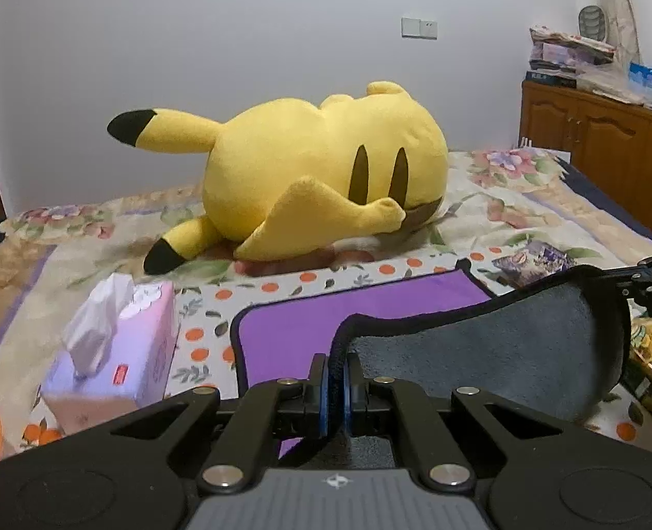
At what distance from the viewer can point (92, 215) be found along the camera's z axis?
0.720m

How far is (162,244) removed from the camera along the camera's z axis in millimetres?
548

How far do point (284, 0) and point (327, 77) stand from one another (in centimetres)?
38.9

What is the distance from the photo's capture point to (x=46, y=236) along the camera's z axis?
0.615 meters

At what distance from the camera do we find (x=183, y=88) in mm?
1370

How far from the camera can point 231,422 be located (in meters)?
0.078

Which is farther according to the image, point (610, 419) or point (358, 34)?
point (358, 34)

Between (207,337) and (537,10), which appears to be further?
(537,10)

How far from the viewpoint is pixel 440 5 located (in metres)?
1.397

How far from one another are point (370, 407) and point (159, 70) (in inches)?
63.69

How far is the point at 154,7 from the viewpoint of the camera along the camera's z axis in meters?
1.169

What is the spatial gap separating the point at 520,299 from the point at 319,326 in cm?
21.7

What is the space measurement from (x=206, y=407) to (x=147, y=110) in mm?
523

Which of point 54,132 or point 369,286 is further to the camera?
point 54,132

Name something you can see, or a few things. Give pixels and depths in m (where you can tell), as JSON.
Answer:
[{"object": "wooden cabinet", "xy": [645, 158], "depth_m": 1.025}, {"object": "big yellow plush", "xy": [325, 174]}, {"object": "towel", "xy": [366, 308]}, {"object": "pink tissue box", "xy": [113, 354], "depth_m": 0.270}]

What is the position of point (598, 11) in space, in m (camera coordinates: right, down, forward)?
(1.425, -1.366, 1.303)

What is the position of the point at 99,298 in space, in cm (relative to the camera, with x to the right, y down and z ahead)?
(-17.5, 2.5, 25.9)

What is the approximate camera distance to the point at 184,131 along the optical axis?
49.3cm
